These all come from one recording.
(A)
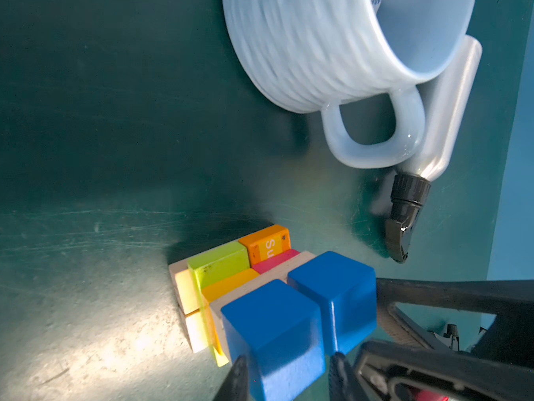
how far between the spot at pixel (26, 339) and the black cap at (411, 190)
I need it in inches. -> ~10.3 in
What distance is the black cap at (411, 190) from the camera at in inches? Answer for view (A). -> ~8.7 in
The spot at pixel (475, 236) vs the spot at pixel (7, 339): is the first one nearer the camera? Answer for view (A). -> Nope
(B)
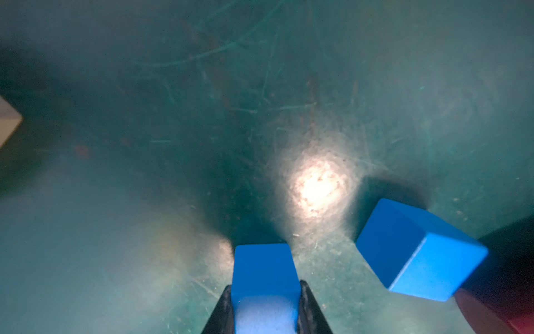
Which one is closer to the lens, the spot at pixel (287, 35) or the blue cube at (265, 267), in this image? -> The spot at pixel (287, 35)
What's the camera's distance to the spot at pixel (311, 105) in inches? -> ~3.1 in
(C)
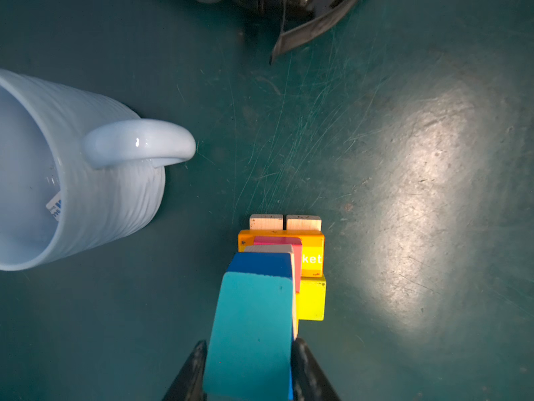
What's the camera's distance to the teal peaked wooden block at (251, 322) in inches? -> ~3.2 in
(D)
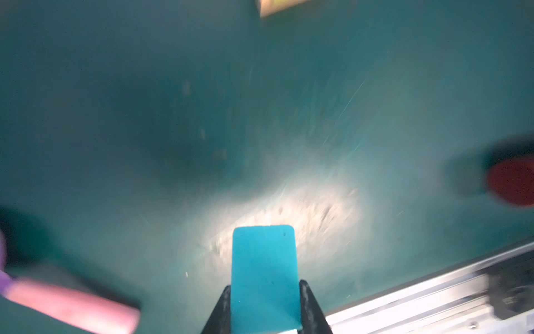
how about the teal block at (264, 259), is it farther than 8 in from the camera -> Nope
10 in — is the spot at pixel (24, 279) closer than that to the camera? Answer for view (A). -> Yep
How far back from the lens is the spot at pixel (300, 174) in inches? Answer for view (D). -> ~7.6 in
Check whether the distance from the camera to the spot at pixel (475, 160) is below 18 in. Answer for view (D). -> Yep
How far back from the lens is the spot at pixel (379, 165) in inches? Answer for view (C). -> ~6.7 in
